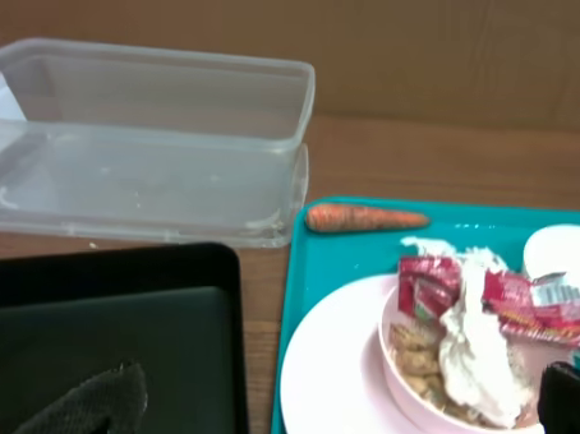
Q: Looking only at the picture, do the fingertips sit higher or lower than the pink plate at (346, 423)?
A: higher
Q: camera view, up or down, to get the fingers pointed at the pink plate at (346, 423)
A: down
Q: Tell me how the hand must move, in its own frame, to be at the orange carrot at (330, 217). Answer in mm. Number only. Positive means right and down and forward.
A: [-12, 84, 276]
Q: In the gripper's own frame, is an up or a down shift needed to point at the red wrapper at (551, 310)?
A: down
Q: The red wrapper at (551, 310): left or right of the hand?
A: right
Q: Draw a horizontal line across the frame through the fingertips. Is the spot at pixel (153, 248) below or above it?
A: above
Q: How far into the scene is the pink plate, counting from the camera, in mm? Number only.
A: 253
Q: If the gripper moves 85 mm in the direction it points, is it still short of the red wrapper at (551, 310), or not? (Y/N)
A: Y
